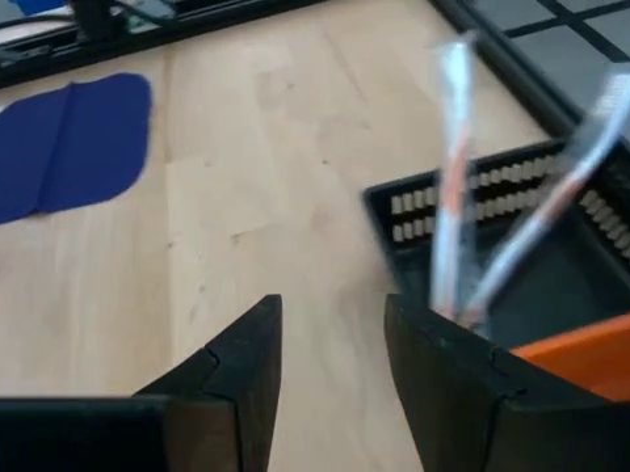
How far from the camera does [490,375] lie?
0.07 meters

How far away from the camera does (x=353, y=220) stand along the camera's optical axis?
0.31 metres

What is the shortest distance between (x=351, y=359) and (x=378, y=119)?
212 mm

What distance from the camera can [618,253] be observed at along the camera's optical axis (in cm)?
26.3

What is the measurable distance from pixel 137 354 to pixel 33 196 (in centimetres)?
20.0

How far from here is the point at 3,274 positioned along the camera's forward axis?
0.32 meters

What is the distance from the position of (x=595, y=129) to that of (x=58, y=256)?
375mm

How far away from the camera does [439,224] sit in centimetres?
24.3

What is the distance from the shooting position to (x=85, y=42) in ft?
1.57

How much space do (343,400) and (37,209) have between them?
0.30 metres

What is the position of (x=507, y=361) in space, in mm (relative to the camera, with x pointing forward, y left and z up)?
(71, -31, -20)

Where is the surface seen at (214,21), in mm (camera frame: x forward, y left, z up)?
(490, 117, 250)

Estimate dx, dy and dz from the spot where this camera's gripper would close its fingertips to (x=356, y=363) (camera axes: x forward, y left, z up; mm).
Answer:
(138, -20, -55)

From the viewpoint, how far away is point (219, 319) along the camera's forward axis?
274mm

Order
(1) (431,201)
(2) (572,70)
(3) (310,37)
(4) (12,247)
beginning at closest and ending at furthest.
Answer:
(1) (431,201) < (4) (12,247) < (3) (310,37) < (2) (572,70)

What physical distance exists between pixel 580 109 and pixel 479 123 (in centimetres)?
6.8

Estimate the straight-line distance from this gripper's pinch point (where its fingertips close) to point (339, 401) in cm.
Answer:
14.7

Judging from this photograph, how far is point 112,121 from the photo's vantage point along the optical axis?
1.350 feet

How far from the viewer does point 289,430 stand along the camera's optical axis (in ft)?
0.75

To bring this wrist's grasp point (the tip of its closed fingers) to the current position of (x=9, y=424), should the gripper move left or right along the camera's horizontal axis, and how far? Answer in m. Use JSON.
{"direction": "left", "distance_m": 0.030}

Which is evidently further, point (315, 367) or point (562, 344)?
point (315, 367)

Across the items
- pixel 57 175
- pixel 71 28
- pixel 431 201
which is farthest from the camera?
pixel 71 28

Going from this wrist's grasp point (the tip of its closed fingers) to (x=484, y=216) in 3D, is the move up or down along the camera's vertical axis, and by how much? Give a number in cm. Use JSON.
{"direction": "up", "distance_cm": 3.1}

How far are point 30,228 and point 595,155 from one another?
408 mm

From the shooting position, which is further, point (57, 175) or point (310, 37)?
point (310, 37)

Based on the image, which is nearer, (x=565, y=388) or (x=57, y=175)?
(x=565, y=388)

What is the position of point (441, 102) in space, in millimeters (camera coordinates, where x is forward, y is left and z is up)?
(372, -108, 114)
